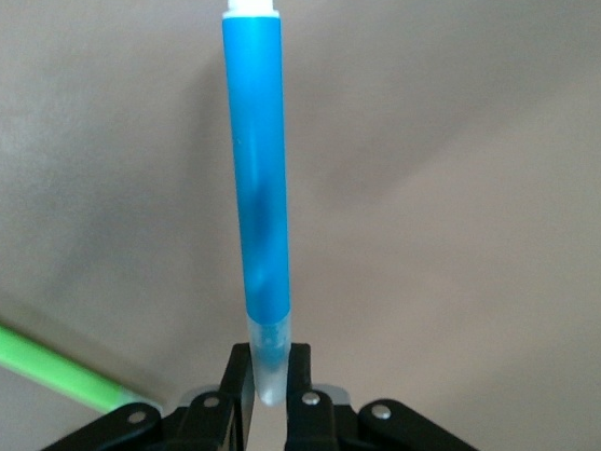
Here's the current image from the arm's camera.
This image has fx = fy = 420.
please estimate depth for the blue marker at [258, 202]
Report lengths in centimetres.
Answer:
Maybe 12.0 cm.
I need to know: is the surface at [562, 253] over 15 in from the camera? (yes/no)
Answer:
No.
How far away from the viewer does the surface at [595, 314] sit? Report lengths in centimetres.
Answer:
Estimated at 31.1 cm.
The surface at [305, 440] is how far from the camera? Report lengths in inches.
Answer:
Somewhere near 3.7 in.
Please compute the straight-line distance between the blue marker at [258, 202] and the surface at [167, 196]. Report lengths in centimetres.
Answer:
Roughly 11.3 cm.
